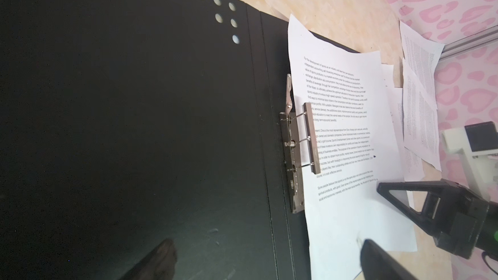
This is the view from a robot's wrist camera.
**How far are the fingers' ends from the metal clip near (298,141)?
A. 5.5cm
B. 11.8cm**
B.

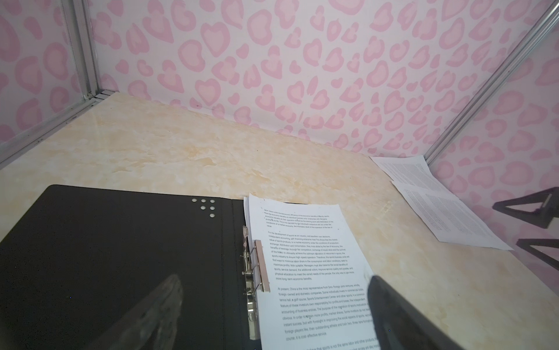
**How far are the fingers' ends from the metal clip near (259,266)?
A. 9.8cm
B. 17.3cm
C. 30.4cm
D. 5.6cm**
B.

